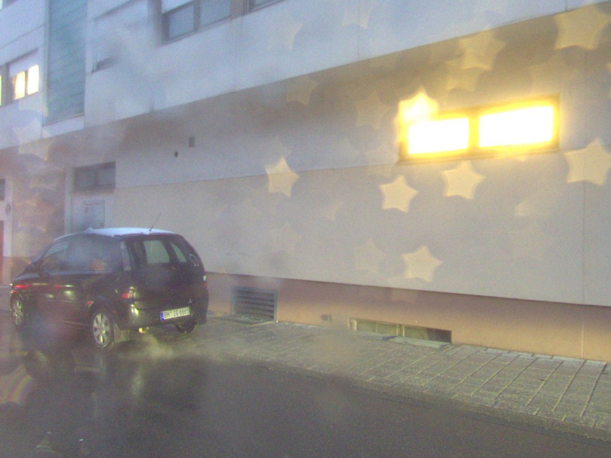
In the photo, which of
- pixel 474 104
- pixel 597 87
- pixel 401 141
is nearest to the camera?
pixel 597 87

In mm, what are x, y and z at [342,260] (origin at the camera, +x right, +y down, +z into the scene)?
(585, 492, 8045)

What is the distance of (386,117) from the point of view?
25.2 feet

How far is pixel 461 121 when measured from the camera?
7099 mm

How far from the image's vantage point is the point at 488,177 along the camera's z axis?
6.81 metres

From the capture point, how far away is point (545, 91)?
652 cm

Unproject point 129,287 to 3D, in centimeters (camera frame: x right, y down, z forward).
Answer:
(-231, 74, 623)

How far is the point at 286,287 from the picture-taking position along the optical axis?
28.5 ft

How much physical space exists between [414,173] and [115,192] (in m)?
7.68

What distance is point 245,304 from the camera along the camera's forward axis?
9.25m

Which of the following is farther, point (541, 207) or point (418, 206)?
point (418, 206)

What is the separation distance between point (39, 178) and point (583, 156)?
15.7 metres

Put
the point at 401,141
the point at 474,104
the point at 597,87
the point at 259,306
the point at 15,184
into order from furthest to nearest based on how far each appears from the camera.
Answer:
the point at 15,184
the point at 259,306
the point at 401,141
the point at 474,104
the point at 597,87

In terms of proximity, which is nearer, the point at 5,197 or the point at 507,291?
the point at 507,291

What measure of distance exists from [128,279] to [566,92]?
5.92 meters

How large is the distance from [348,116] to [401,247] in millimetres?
2267

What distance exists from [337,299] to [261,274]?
1627mm

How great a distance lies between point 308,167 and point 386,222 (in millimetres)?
1727

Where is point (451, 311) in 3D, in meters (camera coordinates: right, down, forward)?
(2.02, 1.12, 7.07)

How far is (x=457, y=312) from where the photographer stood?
22.9 feet

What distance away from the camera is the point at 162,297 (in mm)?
6487

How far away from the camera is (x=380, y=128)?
7727 mm

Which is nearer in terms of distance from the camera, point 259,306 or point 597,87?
point 597,87
